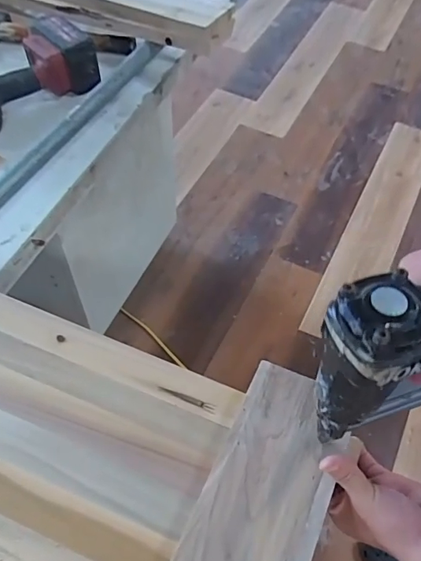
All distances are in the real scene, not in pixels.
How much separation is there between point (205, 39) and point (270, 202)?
0.970 metres

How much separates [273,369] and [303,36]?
240.6 centimetres

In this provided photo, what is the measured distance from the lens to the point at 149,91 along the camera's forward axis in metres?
0.890

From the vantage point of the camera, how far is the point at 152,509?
0.357 meters

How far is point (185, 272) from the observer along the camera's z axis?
1544mm

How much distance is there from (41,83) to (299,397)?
0.673m

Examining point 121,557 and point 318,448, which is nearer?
point 121,557

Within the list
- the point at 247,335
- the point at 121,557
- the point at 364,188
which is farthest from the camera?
the point at 364,188

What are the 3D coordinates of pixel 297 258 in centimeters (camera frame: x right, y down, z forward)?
(30.4, -4.9, 162.9)

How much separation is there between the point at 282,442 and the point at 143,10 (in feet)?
2.474

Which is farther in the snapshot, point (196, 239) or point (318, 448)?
point (196, 239)

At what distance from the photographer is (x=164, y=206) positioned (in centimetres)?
162.7

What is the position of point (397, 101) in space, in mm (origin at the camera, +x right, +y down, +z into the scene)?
(828, -741, 2207)

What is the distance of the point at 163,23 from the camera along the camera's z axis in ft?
2.744

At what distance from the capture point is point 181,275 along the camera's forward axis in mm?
1533

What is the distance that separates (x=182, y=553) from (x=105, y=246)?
106.9 cm

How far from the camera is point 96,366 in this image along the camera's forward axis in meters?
0.444

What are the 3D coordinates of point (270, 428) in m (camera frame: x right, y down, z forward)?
(0.054, 0.134, 0.386)

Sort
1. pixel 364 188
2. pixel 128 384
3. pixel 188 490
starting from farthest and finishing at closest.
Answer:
pixel 364 188, pixel 128 384, pixel 188 490

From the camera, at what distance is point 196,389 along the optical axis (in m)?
0.430

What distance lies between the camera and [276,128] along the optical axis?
7.067 feet

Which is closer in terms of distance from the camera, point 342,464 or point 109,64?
point 342,464

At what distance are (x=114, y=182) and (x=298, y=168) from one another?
90.9cm
